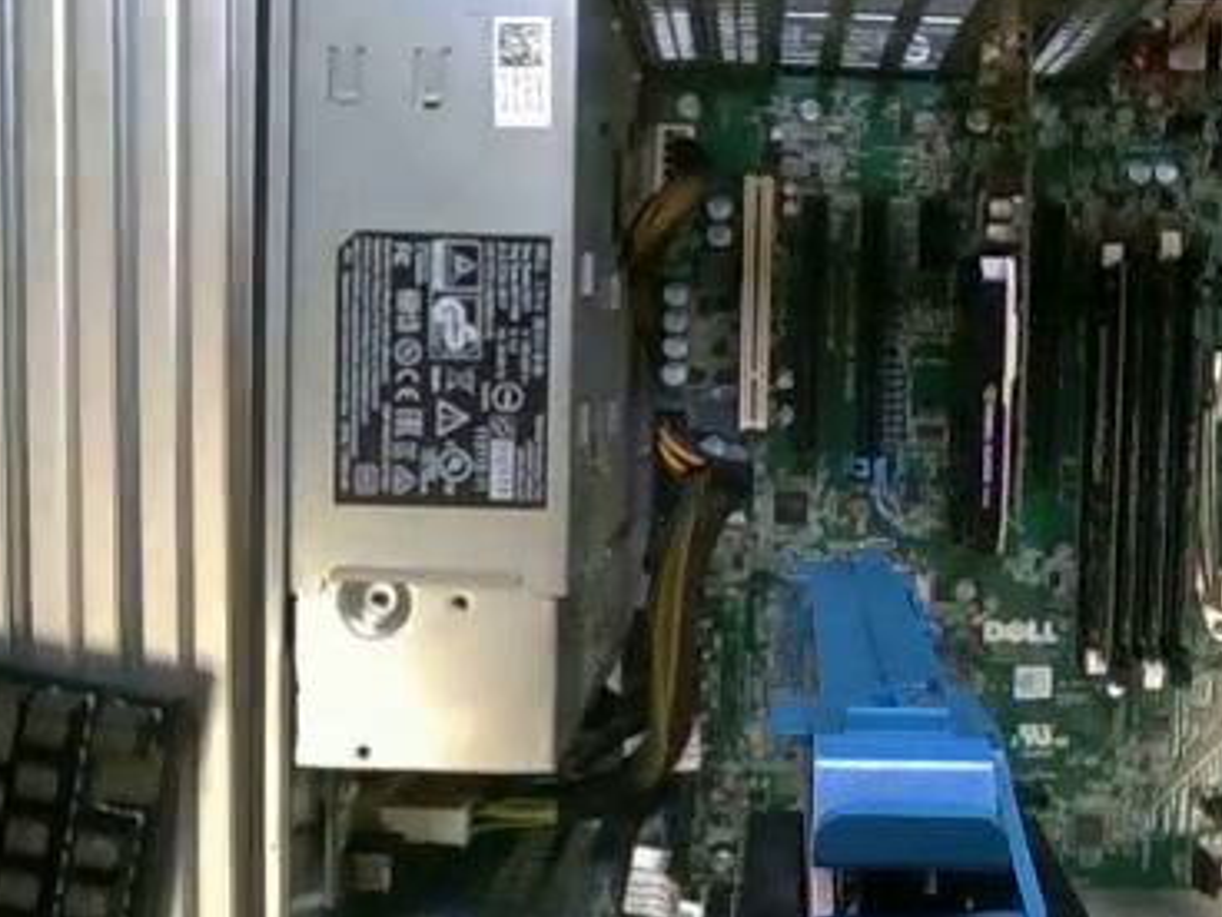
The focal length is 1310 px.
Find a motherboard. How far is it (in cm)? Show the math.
Location: (1163, 357)
Edges: (1098, 83), (1121, 886)
Size in the image = sqrt((1121 - 1098)^2 + (886 - 83)^2) = 803 px
Actual size: about 28.8 cm
Depth = focal length * actual size / size in the image = 1310 * 28.8 / 803 = 47.0 cm
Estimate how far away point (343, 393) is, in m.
0.309
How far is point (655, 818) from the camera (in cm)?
41.2
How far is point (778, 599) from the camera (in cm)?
46.6
